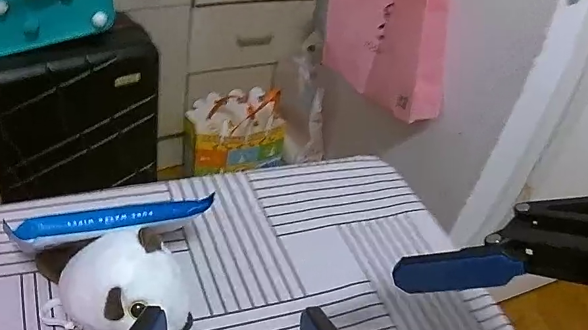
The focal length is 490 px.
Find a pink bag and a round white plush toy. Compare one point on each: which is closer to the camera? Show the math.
Pink bag: at (386, 41), depth ≈ 89.9 cm
Round white plush toy: at (120, 287), depth ≈ 25.7 cm
Comparison: 25.7 < 89.9
Closer to the camera: round white plush toy
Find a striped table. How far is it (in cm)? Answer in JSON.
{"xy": [320, 251], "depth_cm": 38.9}
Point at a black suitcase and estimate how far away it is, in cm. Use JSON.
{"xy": [67, 119], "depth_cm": 88.8}
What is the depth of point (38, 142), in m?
0.888
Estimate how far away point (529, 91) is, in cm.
69.4
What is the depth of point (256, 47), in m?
1.252
